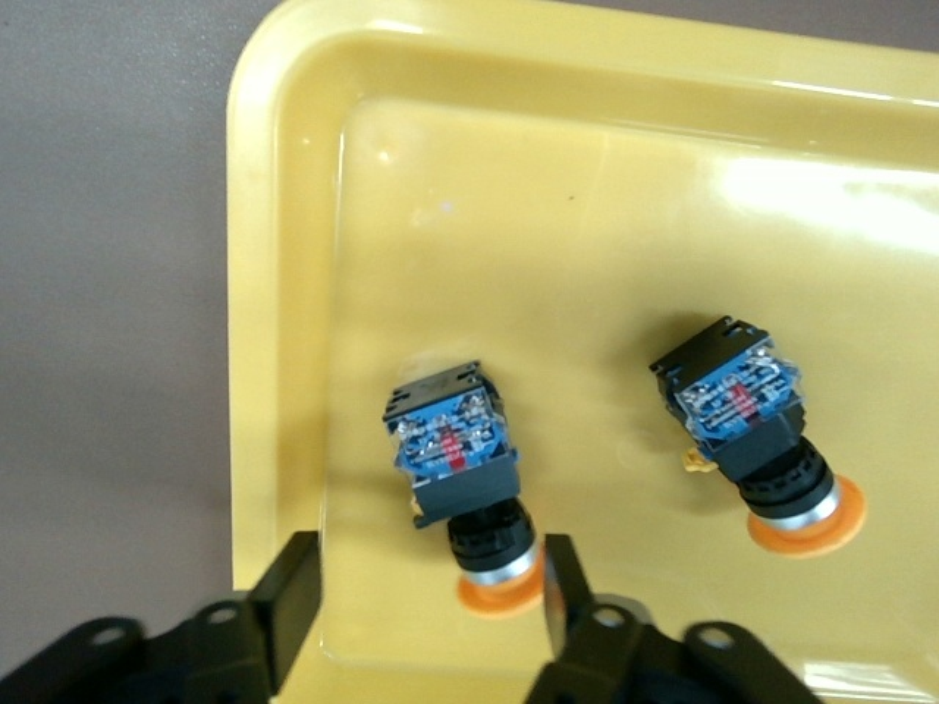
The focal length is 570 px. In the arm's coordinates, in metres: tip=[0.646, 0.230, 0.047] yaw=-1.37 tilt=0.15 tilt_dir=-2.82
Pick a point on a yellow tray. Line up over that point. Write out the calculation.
Yellow tray: at (587, 192)
Going straight down, the gripper lands at: (437, 523)
Gap right in the picture ≈ 0.051 m
Gap up in the picture ≈ 0.103 m
Picture right, in the arm's axes = (cos(yaw), sin(yaw)) = (cos(-1.37), sin(-1.37)) = (0.199, -0.980)
Picture up, in the arm's axes = (-sin(yaw), cos(yaw)) = (0.980, 0.199)
Move = gap right × picture right + gap up × picture up = 0.051 × (0.199, -0.980) + 0.103 × (0.980, 0.199) = (0.111, -0.029) m
Goal = tip + move = (0.646, 0.230) + (0.111, -0.029) = (0.757, 0.201) m
Length of the move = √(0.111² + (-0.029)²) = 0.115 m
Lined up already (within 0.02 m)? 0.115 ≥ 0.02, so no
